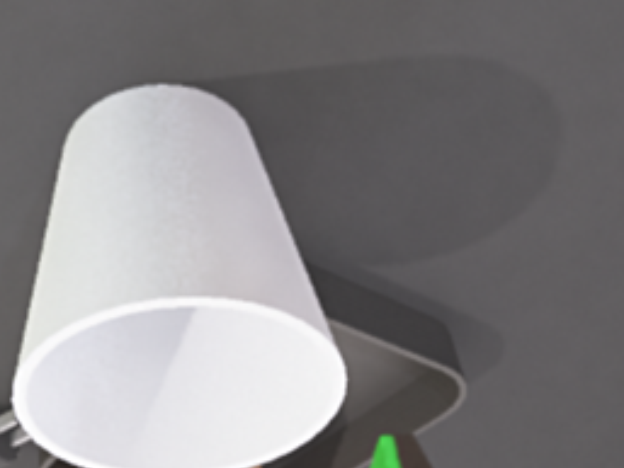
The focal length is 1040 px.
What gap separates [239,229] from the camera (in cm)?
28.7

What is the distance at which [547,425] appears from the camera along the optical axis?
533 mm

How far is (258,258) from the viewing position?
11.08 inches

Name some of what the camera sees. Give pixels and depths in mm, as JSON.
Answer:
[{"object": "cup", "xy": [163, 241], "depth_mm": 274}]

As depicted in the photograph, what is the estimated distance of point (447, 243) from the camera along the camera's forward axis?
41.5cm

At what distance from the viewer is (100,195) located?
0.964 feet
